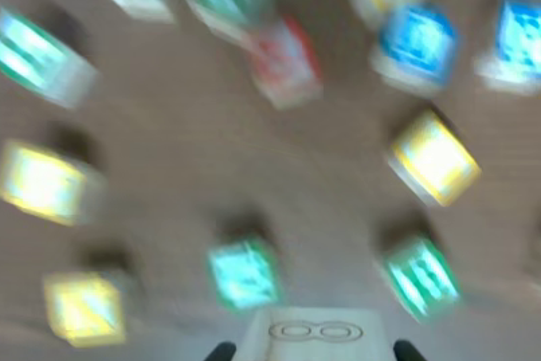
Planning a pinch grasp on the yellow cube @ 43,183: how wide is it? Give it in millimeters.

34 millimeters.

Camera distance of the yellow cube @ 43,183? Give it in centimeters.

23 centimeters.

